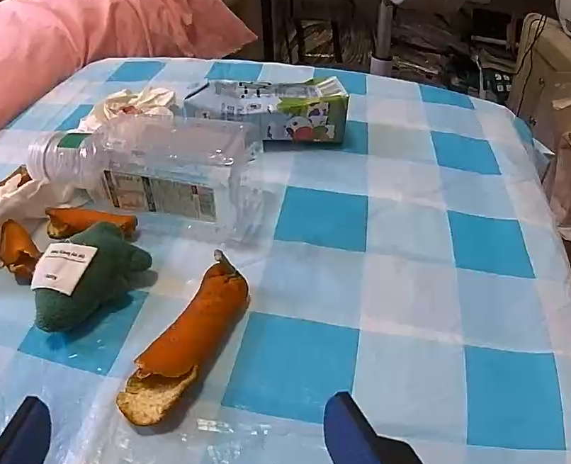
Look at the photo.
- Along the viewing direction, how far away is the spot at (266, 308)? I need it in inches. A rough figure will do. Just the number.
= 9
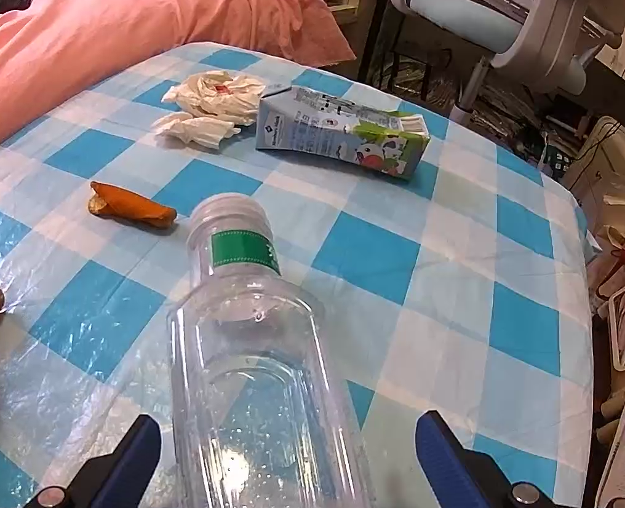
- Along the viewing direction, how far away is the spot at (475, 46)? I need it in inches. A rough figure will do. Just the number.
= 23
